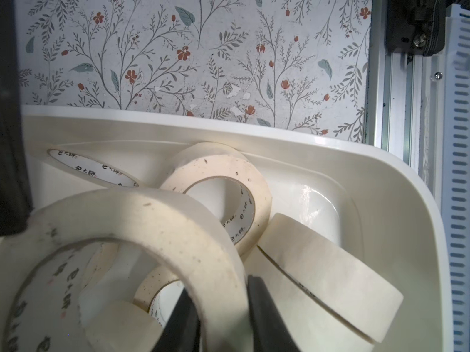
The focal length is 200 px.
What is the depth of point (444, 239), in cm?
16.2
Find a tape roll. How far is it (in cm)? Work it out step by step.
Location: (332, 274)
Endpoints: (315, 295), (347, 252)
Apparent size = sqrt((347 - 315)^2 + (295 - 252)^2) = 54 px
True size: about 3.7 cm
Depth = focal length * true size / apparent size = 200 * 3.7 / 54 = 13.7 cm
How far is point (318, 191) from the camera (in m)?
0.247
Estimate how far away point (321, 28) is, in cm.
26.7
